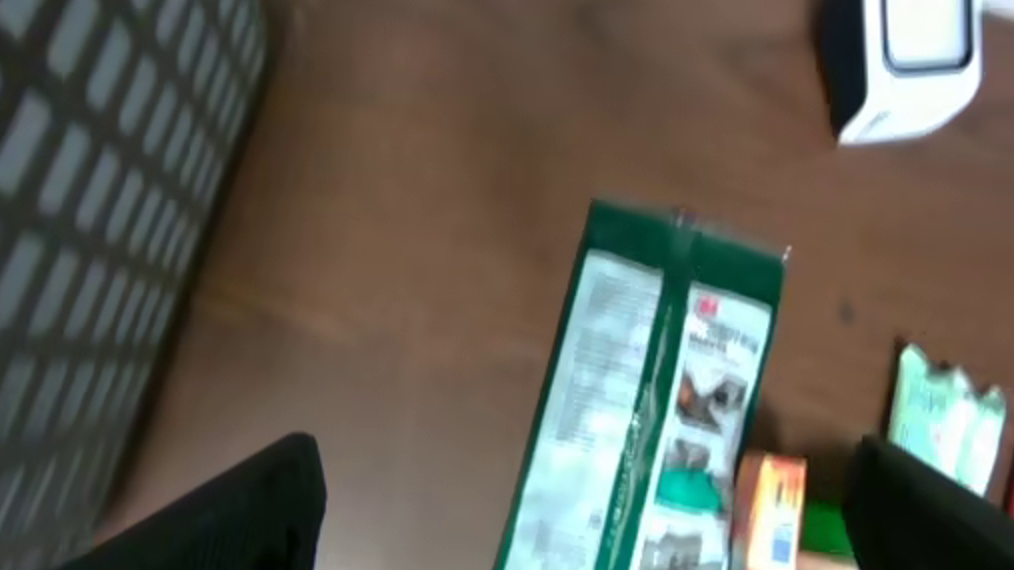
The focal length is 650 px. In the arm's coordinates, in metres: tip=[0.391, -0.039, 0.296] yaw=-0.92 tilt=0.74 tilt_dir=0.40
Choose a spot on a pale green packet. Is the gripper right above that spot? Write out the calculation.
Pale green packet: at (945, 419)
Spot straight below the gripper: (464, 423)
Offset right in the picture: about 0.304 m
Offset up in the picture: about 0.003 m
Picture right, in the arm's axes = (cos(yaw), sin(yaw)) = (cos(-0.92), sin(-0.92)) = (0.606, -0.796)
Picture up, in the arm's axes = (-sin(yaw), cos(yaw)) = (0.796, 0.606)
Move = offset right * picture right + offset up * picture up = 0.304 * (0.606, -0.796) + 0.003 * (0.796, 0.606) = (0.187, -0.240) m
Target = tip + move = (0.391, -0.039) + (0.187, -0.240) = (0.578, -0.279) m
Length of the move = sqrt(0.187^2 + (-0.240)^2) = 0.304 m
Lined up (within 0.02 m)? 0.304 >= 0.02, so no
